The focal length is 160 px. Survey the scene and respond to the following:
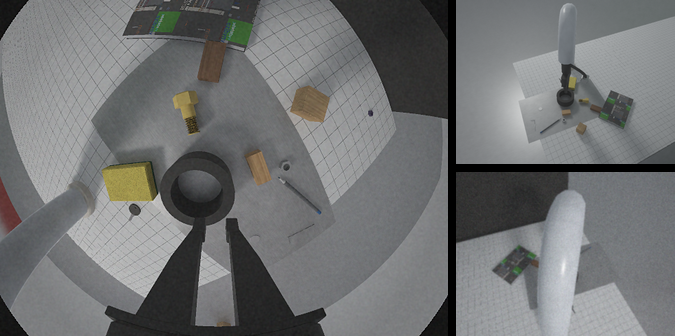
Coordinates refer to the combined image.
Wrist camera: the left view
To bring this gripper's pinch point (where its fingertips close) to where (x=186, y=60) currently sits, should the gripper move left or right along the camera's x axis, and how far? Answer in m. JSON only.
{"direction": "left", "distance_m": 0.051}

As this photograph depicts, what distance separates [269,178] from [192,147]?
13.3 centimetres

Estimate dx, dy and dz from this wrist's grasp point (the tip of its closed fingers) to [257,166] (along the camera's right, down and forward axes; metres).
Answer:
(0.059, -0.051, 0.103)

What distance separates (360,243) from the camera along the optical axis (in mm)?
1504

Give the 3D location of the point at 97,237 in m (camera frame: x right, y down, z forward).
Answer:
(-0.338, 0.183, 0.304)

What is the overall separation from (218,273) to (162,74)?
1.451 ft

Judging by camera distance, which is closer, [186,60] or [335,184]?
[186,60]

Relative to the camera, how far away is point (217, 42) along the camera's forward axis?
18.6 centimetres

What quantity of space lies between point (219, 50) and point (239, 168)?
0.622 ft

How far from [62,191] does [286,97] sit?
0.554m

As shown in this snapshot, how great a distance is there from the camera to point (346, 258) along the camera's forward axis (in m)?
1.566

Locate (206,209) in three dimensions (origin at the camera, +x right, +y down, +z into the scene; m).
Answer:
(-0.029, 0.068, 0.253)

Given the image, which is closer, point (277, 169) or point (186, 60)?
point (186, 60)

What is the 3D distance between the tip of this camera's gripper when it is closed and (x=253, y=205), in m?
0.158

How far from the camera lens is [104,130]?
0.760 feet

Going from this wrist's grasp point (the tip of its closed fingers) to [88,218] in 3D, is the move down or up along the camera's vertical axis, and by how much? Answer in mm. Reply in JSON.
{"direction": "down", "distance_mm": 78}

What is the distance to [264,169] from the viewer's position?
0.242m

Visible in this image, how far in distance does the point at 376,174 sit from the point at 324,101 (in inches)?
71.87

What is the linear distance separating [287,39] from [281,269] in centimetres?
194.5

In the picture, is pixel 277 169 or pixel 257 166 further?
pixel 277 169

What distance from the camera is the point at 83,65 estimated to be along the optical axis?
18.7 cm

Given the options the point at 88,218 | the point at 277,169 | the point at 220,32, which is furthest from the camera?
the point at 88,218

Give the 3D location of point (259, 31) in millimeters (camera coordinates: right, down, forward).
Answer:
(59, -227, 195)

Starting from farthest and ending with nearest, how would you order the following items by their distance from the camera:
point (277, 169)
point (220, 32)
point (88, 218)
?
point (88, 218) → point (277, 169) → point (220, 32)

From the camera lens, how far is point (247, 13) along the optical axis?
0.559 ft

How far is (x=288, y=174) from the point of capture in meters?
0.269

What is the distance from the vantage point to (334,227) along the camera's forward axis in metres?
1.345
